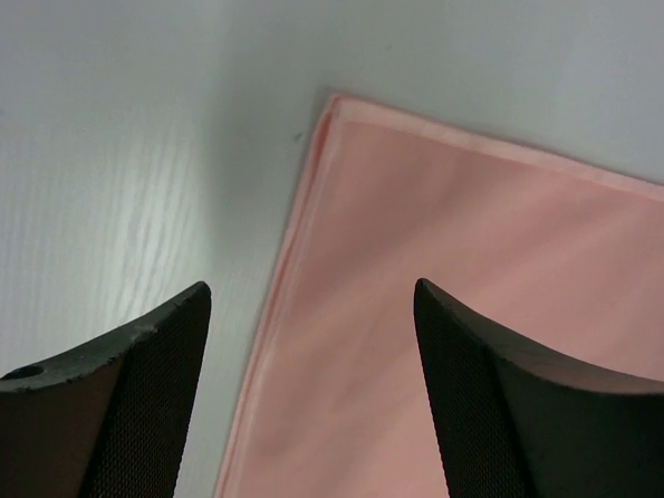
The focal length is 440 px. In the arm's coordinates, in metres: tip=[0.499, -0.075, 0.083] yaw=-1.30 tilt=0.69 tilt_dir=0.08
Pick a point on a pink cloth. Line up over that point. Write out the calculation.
Pink cloth: at (546, 241)
Where the gripper would land: (289, 243)
Gap right in the image ~ 0.139 m
Gap up in the image ~ -0.005 m
Image right, in the arm's axes = (cos(yaw), sin(yaw)) = (cos(-1.30), sin(-1.30)) = (0.267, -0.964)
Image up, in the arm's axes = (-sin(yaw), cos(yaw)) = (0.964, 0.267)
Move = gap right * image right + gap up * image up = 0.139 * (0.267, -0.964) + (-0.005) * (0.964, 0.267) = (0.032, -0.135) m
Target = tip + move = (0.499, -0.075) + (0.032, -0.135) = (0.531, -0.210) m
Distance to move = sqrt(0.032**2 + (-0.135)**2) = 0.139 m
Lined up before the move (within 0.02 m)? 0.139 >= 0.02, so no
